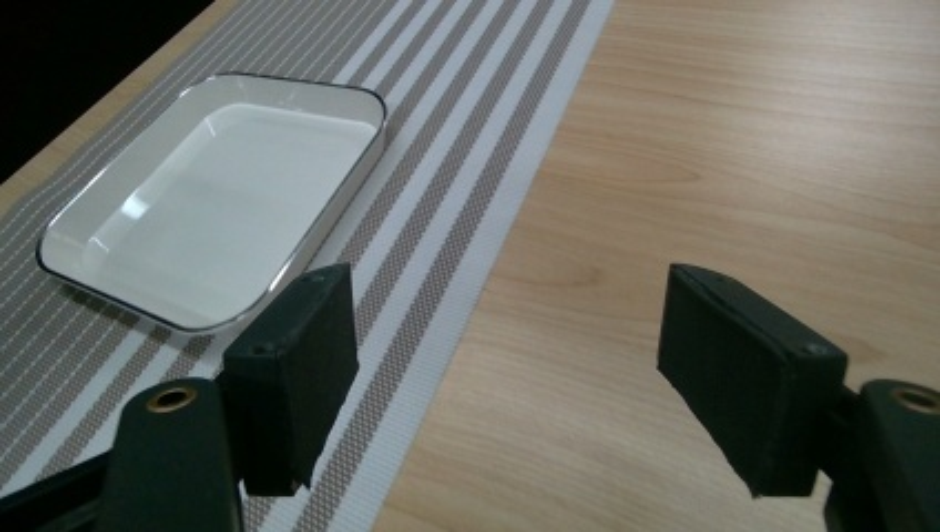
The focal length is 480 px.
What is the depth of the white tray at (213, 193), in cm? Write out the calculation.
Actual span ≈ 15.9 cm
Edge pixels: (115, 301), (341, 85)
Span in pixels = √((341 − 115)² + (301 − 85)²) = 313 px
Depth = focal length × actual span ÷ span in pixels = 480 × 15.9 ÷ 313 = 24.4 cm
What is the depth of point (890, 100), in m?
0.21
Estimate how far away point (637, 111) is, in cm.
23.7
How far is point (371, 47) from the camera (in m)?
0.32
